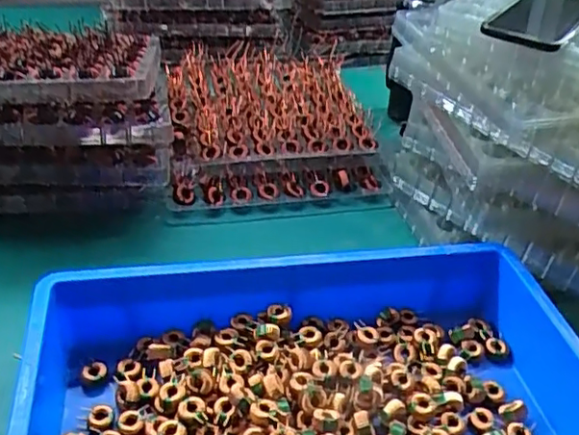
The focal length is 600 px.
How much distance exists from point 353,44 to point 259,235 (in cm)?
45.8

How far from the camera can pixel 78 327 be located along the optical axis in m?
0.513

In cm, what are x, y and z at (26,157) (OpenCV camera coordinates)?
(-26.2, -6.0, 59.7)

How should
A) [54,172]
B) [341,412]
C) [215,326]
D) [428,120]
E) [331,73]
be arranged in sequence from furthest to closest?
[331,73], [428,120], [54,172], [215,326], [341,412]

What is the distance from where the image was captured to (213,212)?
703 millimetres

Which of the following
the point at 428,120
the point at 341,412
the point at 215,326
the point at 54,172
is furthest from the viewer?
the point at 428,120

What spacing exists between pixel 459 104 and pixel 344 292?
0.230 m

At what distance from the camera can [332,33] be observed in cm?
103.2

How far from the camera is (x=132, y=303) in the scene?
532 mm

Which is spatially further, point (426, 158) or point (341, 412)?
point (426, 158)

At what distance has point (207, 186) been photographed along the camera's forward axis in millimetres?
717

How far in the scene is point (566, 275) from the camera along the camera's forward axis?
0.605 metres

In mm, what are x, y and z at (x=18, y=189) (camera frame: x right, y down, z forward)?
(-280, -29, 619)

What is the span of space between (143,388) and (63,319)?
89mm

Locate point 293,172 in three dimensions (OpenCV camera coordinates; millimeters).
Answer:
(5, -55, 742)

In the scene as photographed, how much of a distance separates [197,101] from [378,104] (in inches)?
10.46

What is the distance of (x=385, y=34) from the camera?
3.329 ft

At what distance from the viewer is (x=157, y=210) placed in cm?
68.9

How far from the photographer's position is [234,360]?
507mm

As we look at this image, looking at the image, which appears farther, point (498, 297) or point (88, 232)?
point (88, 232)

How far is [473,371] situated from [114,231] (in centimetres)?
40.0

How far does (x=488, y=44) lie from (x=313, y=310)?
0.309 metres

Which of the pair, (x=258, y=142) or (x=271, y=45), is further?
(x=271, y=45)
